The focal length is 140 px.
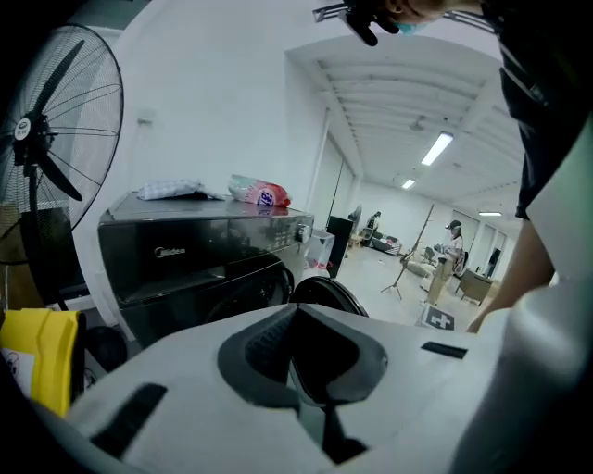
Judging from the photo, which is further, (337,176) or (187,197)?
(337,176)

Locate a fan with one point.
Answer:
[55,121]

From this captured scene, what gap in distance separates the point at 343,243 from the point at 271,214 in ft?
6.709

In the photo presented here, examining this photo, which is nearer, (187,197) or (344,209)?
(187,197)

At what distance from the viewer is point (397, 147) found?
239.7 cm

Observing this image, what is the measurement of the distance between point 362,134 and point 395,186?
10.053 feet

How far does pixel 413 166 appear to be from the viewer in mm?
2817

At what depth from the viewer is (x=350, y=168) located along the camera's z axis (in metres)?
4.194

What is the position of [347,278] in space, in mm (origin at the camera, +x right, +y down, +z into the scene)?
(977, 808, 2532)

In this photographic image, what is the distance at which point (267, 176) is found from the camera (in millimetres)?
1259

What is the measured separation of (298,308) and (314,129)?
2190mm

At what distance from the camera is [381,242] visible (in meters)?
4.649

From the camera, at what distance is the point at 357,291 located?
2.139 metres

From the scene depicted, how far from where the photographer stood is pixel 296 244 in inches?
18.78

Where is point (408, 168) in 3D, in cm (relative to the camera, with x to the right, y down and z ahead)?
(314.9, -191.1, 312.1)

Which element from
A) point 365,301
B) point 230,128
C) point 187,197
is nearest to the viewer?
point 187,197

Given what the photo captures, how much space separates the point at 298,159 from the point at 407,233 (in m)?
4.996

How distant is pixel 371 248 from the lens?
15.926 ft

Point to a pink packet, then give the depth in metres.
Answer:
[260, 193], 0.530 metres
